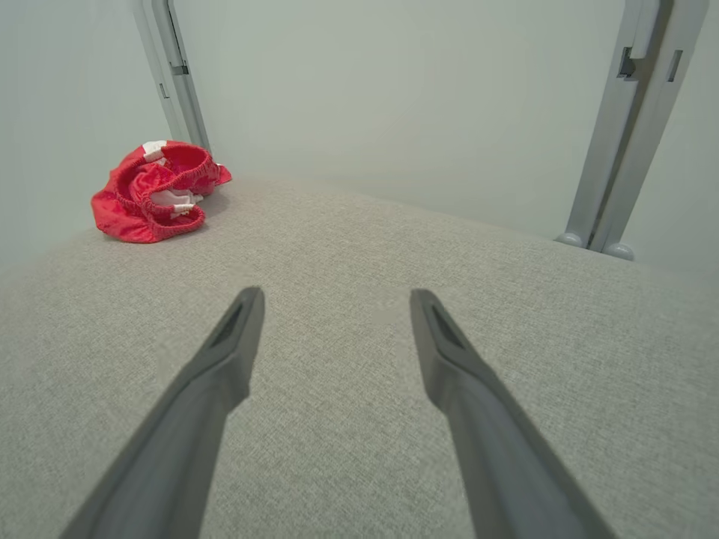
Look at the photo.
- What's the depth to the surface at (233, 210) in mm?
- ~445 millimetres.
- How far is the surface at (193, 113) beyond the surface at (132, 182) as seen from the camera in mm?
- ~601 millimetres.
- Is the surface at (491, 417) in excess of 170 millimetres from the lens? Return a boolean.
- False
